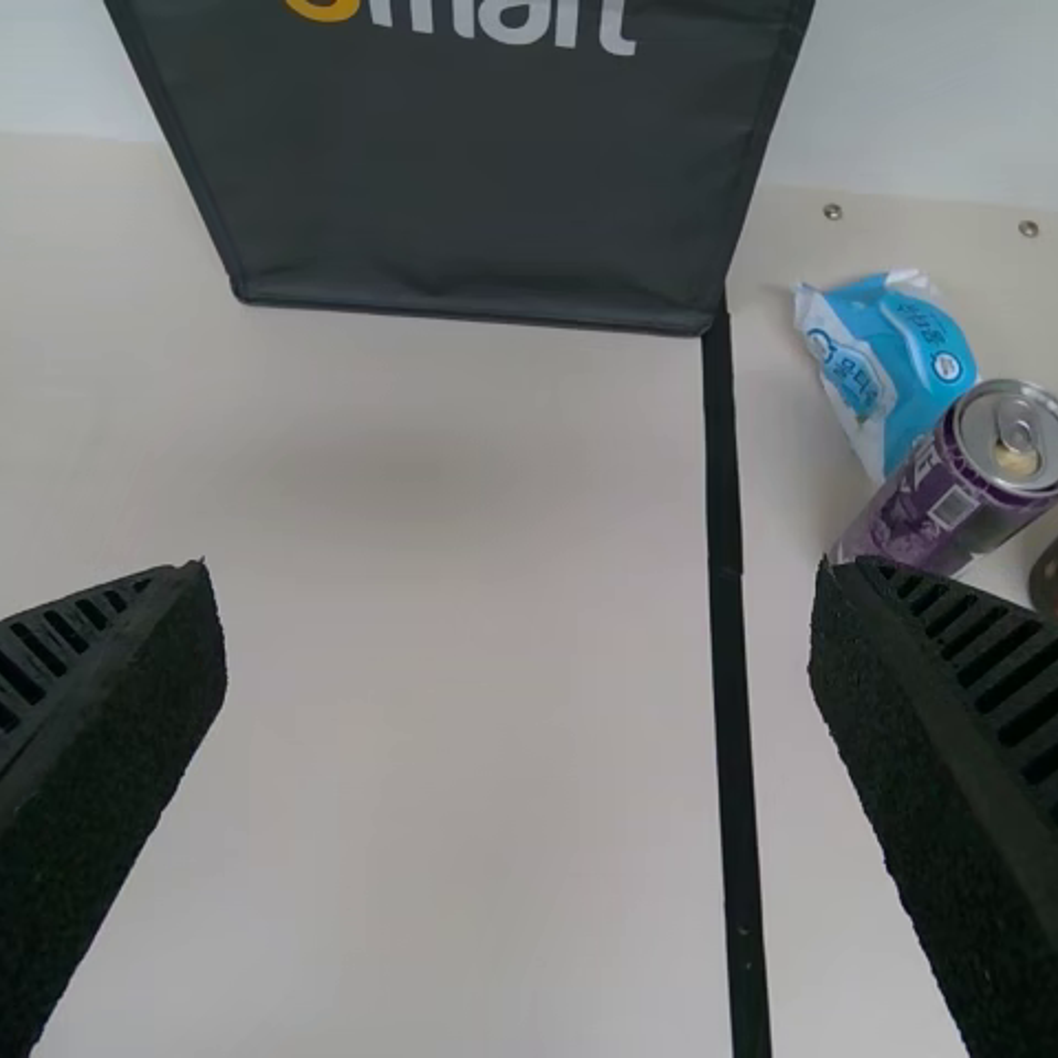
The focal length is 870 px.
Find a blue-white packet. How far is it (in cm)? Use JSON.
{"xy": [893, 353], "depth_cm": 47.0}
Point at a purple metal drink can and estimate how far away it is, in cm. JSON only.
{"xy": [1001, 457], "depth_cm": 33.9}
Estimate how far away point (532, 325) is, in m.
0.529
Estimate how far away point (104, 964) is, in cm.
37.4
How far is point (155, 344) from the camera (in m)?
0.507
